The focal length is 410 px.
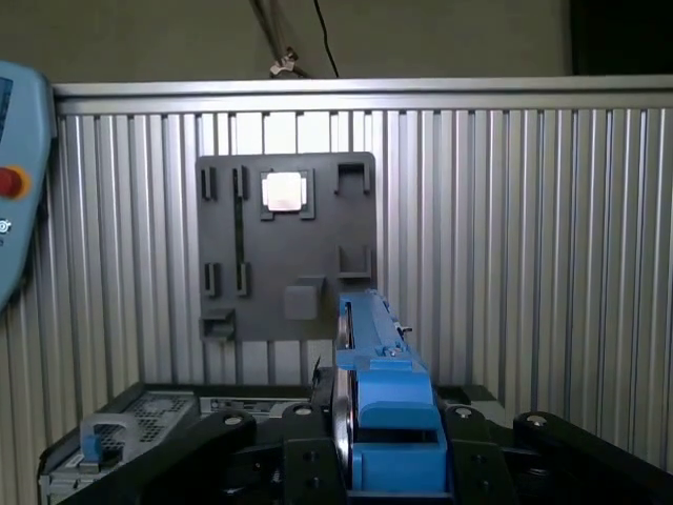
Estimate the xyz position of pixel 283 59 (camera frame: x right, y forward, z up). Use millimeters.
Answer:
(-125, 924, 441)

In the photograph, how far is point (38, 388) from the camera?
1.638ft

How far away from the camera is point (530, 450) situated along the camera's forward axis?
0.325 ft

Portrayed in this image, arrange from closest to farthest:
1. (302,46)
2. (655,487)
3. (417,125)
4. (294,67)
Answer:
(655,487) → (417,125) → (294,67) → (302,46)

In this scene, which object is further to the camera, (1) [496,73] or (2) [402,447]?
(1) [496,73]

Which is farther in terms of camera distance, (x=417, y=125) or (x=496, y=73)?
(x=496, y=73)

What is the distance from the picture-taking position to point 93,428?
1.130ft

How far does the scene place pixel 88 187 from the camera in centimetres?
48.4

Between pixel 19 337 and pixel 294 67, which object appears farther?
pixel 294 67

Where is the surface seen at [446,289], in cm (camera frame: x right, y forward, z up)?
(12.8, 48.8, -4.1)

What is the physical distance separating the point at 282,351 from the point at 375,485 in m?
0.41

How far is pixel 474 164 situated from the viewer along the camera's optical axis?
47.9 cm

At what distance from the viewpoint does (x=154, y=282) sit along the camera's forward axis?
49.1cm

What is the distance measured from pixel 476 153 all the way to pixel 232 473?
0.46 m

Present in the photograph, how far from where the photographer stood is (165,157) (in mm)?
482

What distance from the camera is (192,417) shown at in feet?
1.47

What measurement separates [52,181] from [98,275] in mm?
123

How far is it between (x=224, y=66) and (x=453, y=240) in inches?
41.37

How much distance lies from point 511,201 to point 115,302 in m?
0.49

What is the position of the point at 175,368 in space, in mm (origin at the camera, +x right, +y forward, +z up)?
(-198, 496, -138)

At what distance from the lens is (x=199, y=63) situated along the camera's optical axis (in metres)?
1.24

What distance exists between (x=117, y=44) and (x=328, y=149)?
44.73 inches

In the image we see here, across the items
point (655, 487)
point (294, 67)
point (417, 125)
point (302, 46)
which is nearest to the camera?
point (655, 487)
